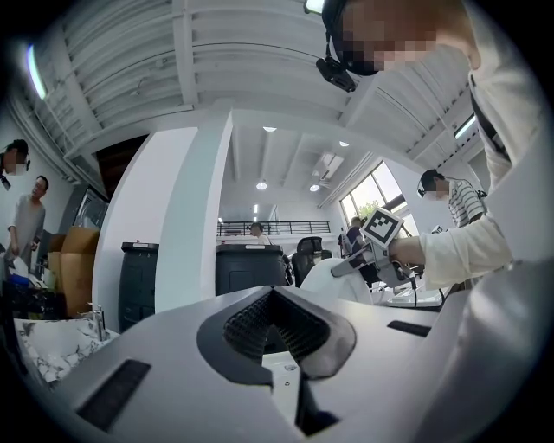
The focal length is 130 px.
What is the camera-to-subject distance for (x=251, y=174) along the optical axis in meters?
7.600

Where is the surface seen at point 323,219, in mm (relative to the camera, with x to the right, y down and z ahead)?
(2996, -60, 7985)

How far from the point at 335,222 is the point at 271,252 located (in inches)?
293.46

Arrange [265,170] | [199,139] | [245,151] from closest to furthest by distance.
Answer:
[199,139]
[245,151]
[265,170]

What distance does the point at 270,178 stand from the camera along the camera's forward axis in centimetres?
773.6

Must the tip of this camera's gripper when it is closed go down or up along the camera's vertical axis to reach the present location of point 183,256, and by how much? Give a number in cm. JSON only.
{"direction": "down", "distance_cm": 10.4}

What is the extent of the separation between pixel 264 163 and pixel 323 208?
4.611 metres

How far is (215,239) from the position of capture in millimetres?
755

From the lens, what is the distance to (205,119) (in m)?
0.899

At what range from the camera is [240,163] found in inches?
267.03

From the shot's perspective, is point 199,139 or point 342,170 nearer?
point 199,139

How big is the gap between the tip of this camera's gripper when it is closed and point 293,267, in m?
1.199

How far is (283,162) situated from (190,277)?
7.078m

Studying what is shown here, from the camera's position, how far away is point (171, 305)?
0.394 meters

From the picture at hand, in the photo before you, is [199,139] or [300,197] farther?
[300,197]

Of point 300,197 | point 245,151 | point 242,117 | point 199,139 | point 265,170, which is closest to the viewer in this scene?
point 199,139

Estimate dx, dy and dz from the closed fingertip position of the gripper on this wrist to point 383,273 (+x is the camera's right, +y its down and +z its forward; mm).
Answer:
(209, 55, 99)

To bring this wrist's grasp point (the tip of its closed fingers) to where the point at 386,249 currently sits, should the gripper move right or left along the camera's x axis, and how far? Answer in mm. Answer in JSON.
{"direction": "right", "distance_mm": 195}

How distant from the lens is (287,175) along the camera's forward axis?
732.1cm

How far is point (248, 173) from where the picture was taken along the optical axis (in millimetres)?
7499

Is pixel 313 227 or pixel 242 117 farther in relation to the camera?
pixel 313 227

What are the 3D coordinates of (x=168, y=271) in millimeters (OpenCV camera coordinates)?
(-463, 220, 445)

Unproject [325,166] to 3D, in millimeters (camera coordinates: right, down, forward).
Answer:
(2314, -2503, 5586)

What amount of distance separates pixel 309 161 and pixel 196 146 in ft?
21.973

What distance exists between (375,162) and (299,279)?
6638 mm

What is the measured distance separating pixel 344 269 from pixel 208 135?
44.85 inches

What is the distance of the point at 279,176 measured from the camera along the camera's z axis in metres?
7.623
